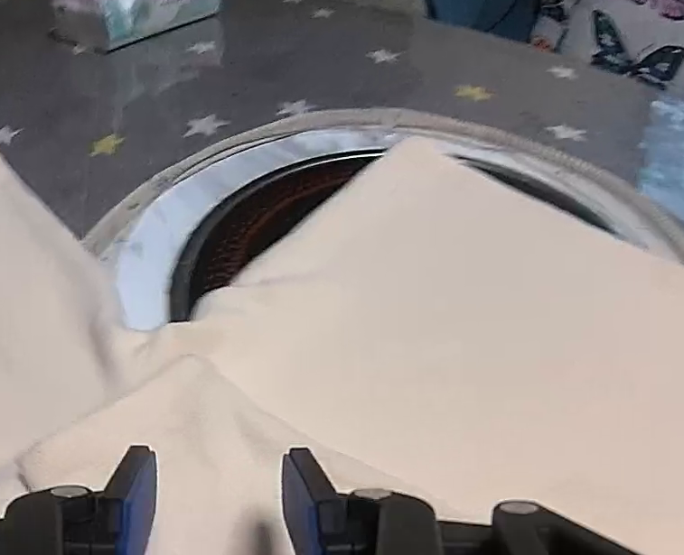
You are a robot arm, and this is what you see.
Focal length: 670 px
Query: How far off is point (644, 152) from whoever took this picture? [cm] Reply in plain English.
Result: It's about 41.6 centimetres away.
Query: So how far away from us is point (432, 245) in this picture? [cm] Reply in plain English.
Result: Maybe 31.1 centimetres.
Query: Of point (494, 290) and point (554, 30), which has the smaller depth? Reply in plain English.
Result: It's point (494, 290).
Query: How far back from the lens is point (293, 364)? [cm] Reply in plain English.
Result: The camera is 24.7 centimetres from point (293, 364).
